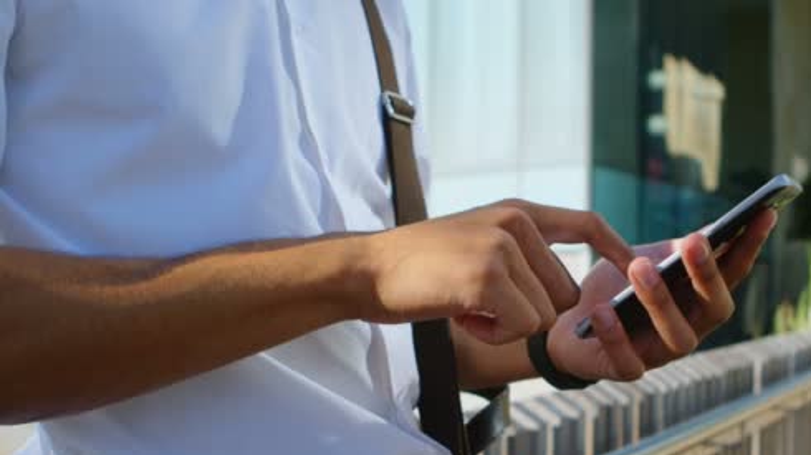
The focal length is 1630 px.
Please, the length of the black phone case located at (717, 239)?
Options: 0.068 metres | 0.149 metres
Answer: 0.149 metres
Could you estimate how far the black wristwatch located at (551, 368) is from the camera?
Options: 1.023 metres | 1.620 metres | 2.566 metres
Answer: 1.023 metres
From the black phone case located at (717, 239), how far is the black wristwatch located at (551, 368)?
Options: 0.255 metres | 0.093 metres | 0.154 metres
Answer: 0.154 metres
